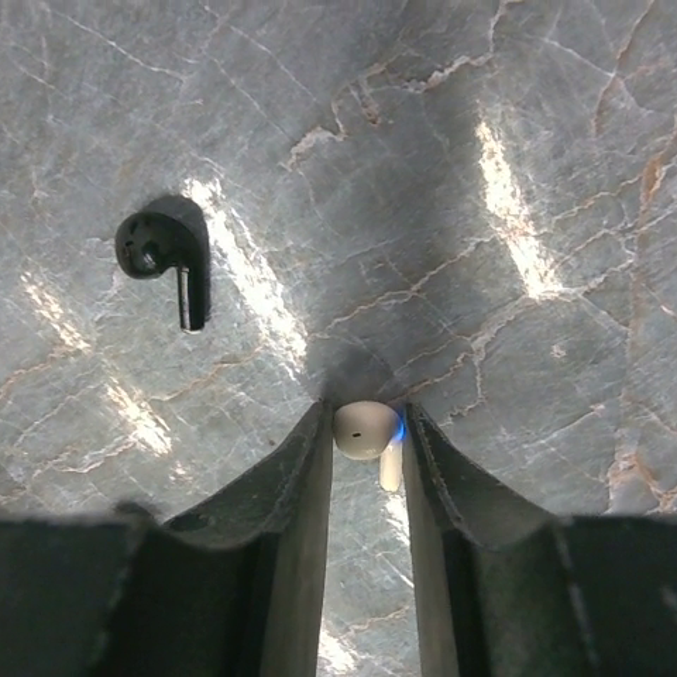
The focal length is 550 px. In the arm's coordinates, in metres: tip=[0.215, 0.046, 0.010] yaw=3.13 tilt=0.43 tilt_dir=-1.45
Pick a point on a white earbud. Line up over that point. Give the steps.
White earbud: at (367, 426)
Where the gripper would land: (368, 416)
Gap right in the picture: about 0.000 m
Gap up in the picture: about -0.002 m
Picture right, in the arm's axes = (cos(yaw), sin(yaw)) = (cos(3.13), sin(3.13)) = (-1.000, 0.012)
Picture up, in the arm's axes = (-sin(yaw), cos(yaw)) = (-0.012, -1.000)
Move = gap right * picture right + gap up * picture up = 0.000 * (-1.000, 0.012) + (-0.002) * (-0.012, -1.000) = (0.000, 0.002) m
New position = tip + move = (0.215, 0.046) + (0.000, 0.002) = (0.215, 0.048) m
Length of the move = sqrt(0.000^2 + 0.002^2) = 0.002 m
Lined up before moving (within 0.02 m)? 0.002 < 0.02, so yes
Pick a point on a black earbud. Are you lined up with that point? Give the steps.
Black earbud: at (154, 243)
Where the gripper would land: (368, 416)
Gap right in the picture: about -0.046 m
Gap up in the picture: about 0.050 m
Picture right, in the arm's axes = (cos(yaw), sin(yaw)) = (cos(3.13), sin(3.13)) = (-1.000, 0.012)
Picture up, in the arm's axes = (-sin(yaw), cos(yaw)) = (-0.012, -1.000)
Move = gap right * picture right + gap up * picture up = -0.046 * (-1.000, 0.012) + 0.050 * (-0.012, -1.000) = (0.045, -0.051) m
New position = tip + move = (0.215, 0.046) + (0.045, -0.051) = (0.260, -0.005) m
Length of the move = sqrt(0.045^2 + (-0.051)^2) = 0.068 m
Lined up (within 0.02 m)? 0.068 >= 0.02, so no
